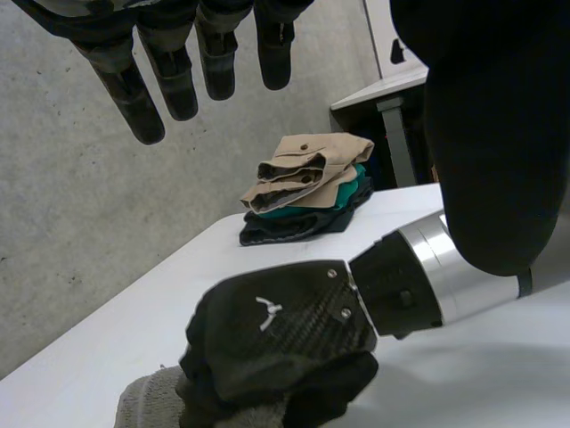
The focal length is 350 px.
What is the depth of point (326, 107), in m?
1.74
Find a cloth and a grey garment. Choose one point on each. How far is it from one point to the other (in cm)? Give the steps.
Cloth: at (260, 231), depth ≈ 69.3 cm
Grey garment: at (149, 403), depth ≈ 20.6 cm
Gap in the image plane ≈ 8.8 cm
Depth gap = 69.3 - 20.6 = 48.7 cm
Straight-line distance = sqrt(gap in the image plane^2 + depth gap^2) = sqrt(8.8^2 + 48.7^2) = 49.5 cm
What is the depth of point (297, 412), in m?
0.20
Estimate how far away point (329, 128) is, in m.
1.74
